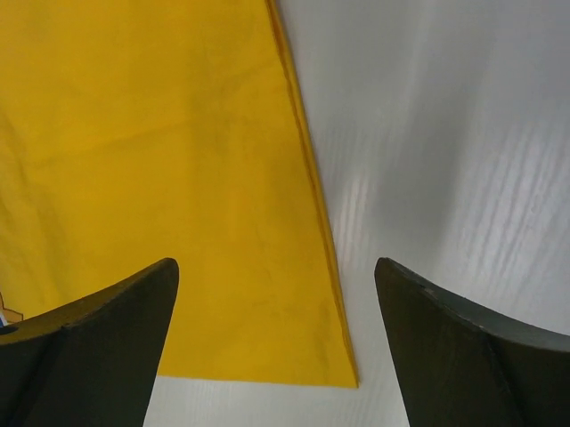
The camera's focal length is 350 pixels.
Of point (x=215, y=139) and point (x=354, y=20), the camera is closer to point (x=354, y=20).
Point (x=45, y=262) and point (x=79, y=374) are 11.4 in apart.
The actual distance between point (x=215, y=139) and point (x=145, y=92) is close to 2.3 in.
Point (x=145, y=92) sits 8.6 in from the camera.
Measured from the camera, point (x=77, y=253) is 11.4 in away.
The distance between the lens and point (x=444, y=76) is 6.2 in.
